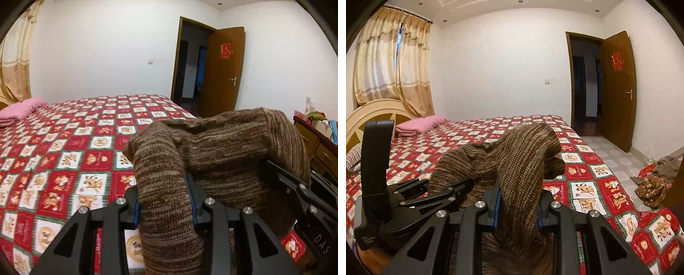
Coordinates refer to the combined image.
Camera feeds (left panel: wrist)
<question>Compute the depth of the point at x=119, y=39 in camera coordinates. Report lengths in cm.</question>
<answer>144.5</answer>
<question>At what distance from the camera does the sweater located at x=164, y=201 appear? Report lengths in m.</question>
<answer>0.074</answer>
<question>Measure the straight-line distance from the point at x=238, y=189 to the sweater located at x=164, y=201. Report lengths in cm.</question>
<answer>7.3</answer>
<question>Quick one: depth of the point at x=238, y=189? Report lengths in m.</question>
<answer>0.100</answer>
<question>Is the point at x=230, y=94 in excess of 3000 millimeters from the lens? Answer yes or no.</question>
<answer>no</answer>
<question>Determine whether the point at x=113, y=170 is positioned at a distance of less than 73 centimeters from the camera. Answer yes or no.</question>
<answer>yes</answer>
